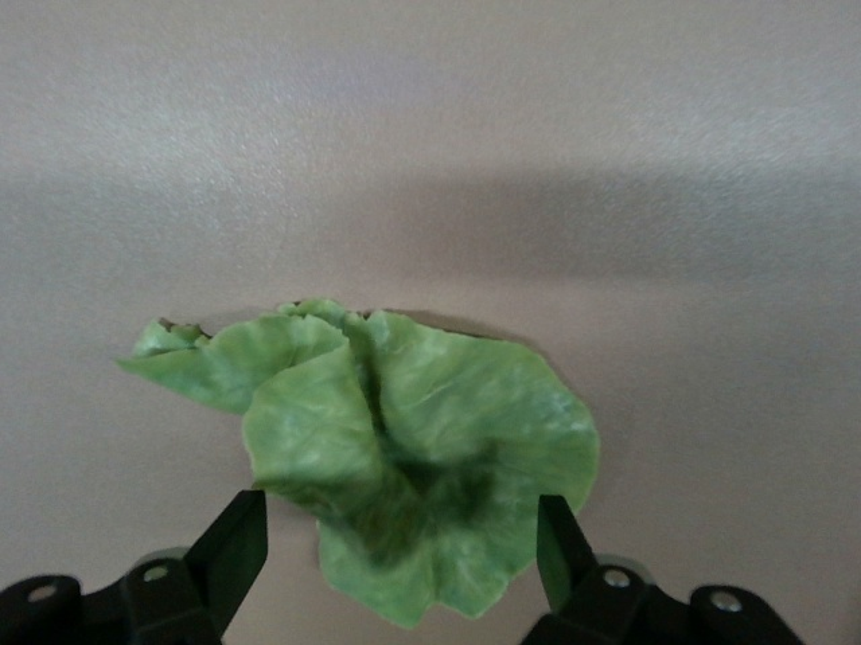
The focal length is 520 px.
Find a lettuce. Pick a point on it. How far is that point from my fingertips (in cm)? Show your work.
Where the fingertips would meet: at (402, 525), depth ≈ 16.4 cm
Lettuce: at (423, 437), depth ≈ 15.3 cm
Ahead = object depth - fingertip depth = 15.3 - 16.4 = -1.1 cm
Right of the fingertips ≈ 0.7 cm
Down from the fingertips ≈ -3.0 cm
Total distance = √(ahead² + right² + down²) = √((-1.1)² + 0.7² + (-3.0)²) = 3.3 cm
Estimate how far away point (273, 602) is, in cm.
18.9
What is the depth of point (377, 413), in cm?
15.2
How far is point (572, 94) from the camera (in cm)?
14.5
